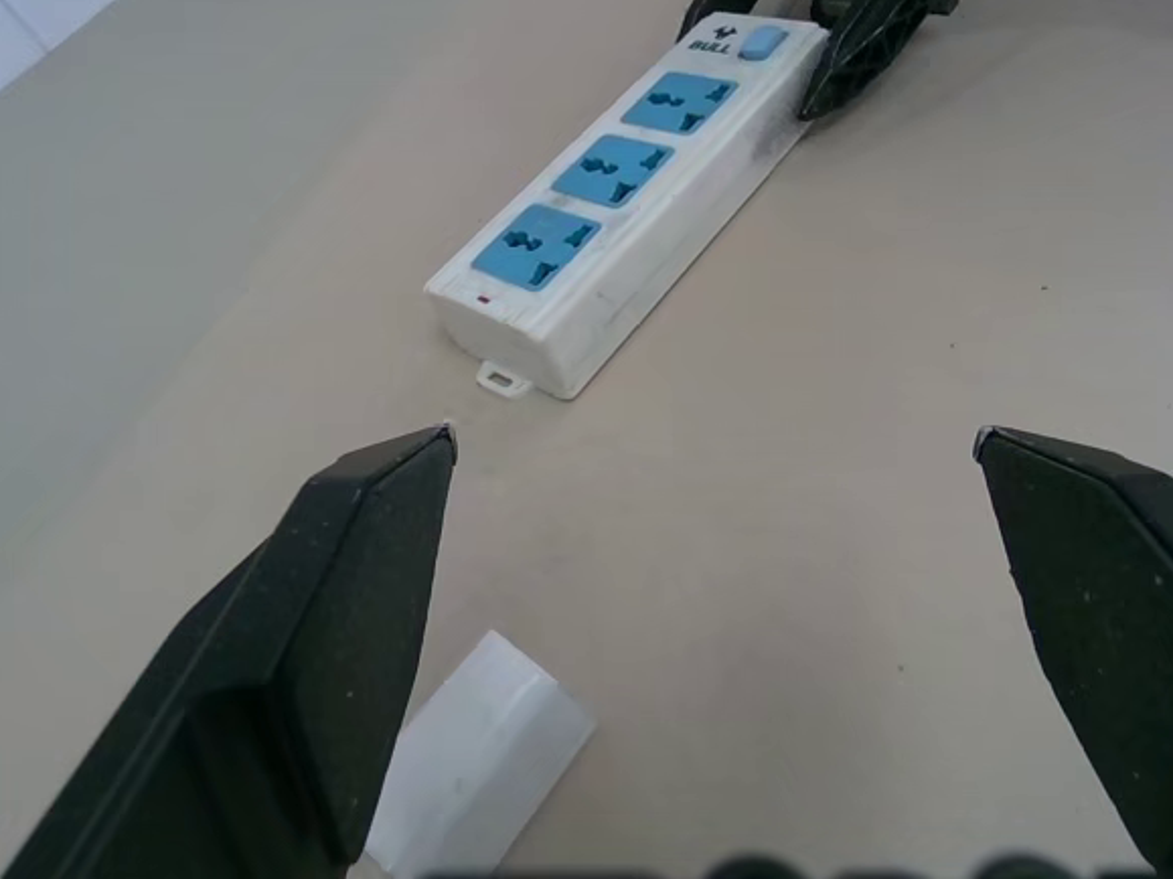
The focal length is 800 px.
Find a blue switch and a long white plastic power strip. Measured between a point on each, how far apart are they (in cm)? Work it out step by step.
Blue switch: pixel (756, 47), depth ≈ 29.1 cm
Long white plastic power strip: pixel (554, 282), depth ≈ 25.2 cm
Gap in the image plane ≈ 11.6 cm
Depth gap = 29.1 − 25.2 = 3.9 cm
Total distance = √(gap in the image plane² + depth gap²) = √(11.6² + 3.9²) = 12.2 cm
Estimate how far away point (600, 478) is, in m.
0.24
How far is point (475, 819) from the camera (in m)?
0.17
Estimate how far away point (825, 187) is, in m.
0.29
